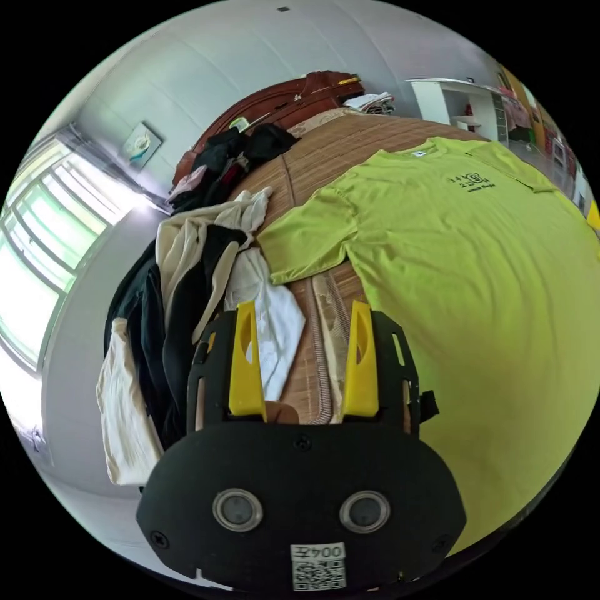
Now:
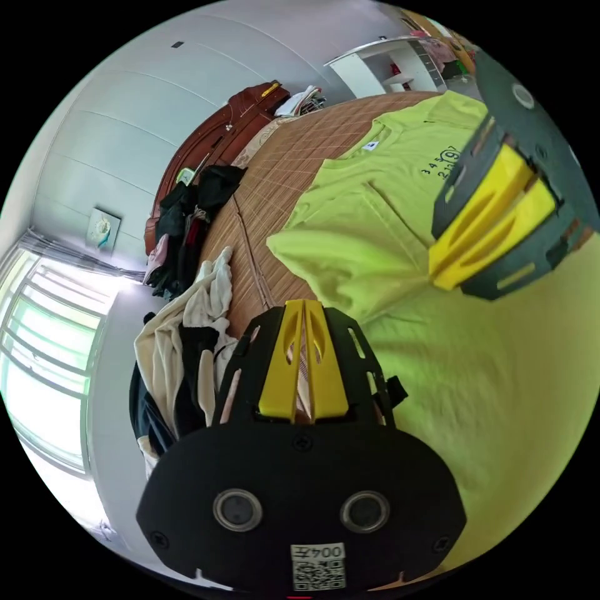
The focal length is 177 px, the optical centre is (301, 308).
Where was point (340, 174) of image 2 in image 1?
[388, 162]
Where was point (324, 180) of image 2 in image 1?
[374, 163]
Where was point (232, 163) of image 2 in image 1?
[288, 129]
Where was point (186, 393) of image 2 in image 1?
[199, 271]
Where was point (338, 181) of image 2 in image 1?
[385, 167]
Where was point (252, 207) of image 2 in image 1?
[302, 166]
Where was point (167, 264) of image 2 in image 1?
[196, 191]
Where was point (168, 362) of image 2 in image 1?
[189, 246]
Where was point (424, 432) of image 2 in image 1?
[420, 320]
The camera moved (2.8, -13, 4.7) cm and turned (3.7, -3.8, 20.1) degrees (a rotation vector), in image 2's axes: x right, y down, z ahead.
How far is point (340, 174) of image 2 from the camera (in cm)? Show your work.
Same point in image 1: (388, 162)
Lens distortion: too large to triangulate
Depth: about 28.3 cm
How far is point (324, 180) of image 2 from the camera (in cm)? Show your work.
Same point in image 1: (374, 163)
Lens distortion: too large to triangulate
Depth: about 30.6 cm
